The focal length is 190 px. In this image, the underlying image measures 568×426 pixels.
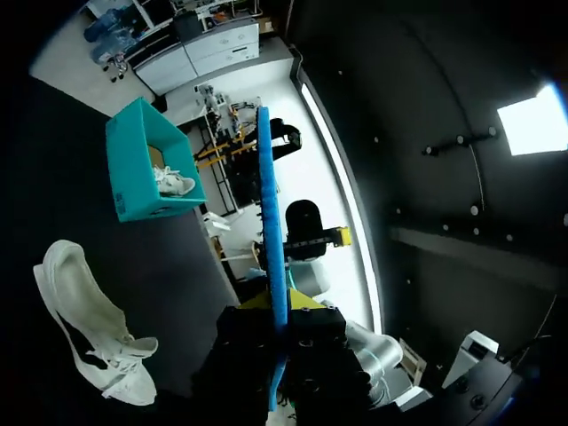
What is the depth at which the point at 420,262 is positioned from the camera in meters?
2.646

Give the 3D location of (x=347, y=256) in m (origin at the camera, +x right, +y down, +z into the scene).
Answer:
(1.275, 0.752, 3.450)

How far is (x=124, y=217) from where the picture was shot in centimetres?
32.3

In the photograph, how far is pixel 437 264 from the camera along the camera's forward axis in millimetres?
2188

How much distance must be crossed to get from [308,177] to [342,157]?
27.72 inches

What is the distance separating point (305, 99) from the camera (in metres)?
3.104

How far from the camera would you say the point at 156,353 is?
10.07 inches

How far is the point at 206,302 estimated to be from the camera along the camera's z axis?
0.629 meters

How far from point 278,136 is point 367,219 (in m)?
2.055

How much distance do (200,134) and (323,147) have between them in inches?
91.15

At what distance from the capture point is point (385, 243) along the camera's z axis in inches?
121.64

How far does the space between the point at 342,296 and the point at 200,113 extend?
4178mm

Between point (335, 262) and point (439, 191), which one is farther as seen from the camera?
point (335, 262)

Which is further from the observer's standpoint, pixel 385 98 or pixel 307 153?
pixel 307 153

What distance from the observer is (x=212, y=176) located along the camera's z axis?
9.993 feet

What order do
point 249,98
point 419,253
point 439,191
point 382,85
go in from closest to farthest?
point 439,191 < point 382,85 < point 419,253 < point 249,98

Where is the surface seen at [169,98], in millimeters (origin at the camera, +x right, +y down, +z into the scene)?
(-1866, -1975, 2212)

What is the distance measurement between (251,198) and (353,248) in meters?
2.182

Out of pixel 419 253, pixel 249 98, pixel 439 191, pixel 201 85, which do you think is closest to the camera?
pixel 439 191

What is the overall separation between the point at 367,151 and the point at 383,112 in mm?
794

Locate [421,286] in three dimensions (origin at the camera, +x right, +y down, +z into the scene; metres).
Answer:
(2.660, 1.315, 2.679)

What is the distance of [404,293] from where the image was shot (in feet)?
10.443
